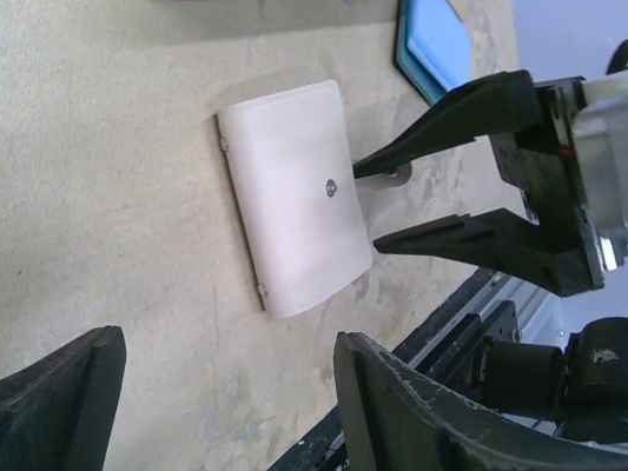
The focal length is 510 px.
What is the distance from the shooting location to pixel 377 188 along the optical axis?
1.169 feet

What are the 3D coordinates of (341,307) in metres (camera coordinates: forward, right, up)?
(0.319, 0.016, -0.045)

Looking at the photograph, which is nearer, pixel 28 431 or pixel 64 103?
pixel 28 431

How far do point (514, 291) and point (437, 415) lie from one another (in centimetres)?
51.3

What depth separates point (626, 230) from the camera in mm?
181

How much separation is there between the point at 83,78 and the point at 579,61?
1.976 ft

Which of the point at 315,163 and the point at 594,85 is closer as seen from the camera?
the point at 594,85

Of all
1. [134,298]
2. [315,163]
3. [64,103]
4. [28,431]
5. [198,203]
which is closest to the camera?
[28,431]

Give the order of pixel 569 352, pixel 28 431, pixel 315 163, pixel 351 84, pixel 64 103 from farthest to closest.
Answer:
pixel 569 352 → pixel 351 84 → pixel 315 163 → pixel 64 103 → pixel 28 431

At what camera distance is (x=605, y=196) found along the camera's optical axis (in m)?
0.181

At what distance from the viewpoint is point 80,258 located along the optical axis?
182 millimetres

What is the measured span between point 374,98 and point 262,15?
0.114 m

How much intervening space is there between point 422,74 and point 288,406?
26.5 centimetres

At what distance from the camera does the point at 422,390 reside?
0.097 m

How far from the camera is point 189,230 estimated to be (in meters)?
0.224

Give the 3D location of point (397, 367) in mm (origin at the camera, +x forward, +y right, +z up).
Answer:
(110, 17, -28)

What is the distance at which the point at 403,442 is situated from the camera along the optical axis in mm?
87

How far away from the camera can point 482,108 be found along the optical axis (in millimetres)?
235

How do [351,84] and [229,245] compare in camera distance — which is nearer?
[229,245]

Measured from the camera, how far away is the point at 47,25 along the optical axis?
17.5 cm

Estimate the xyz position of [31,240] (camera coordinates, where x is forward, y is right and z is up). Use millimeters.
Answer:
(167, -99, -2)

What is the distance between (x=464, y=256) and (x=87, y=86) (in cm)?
19.8

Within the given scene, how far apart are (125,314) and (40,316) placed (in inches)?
1.37
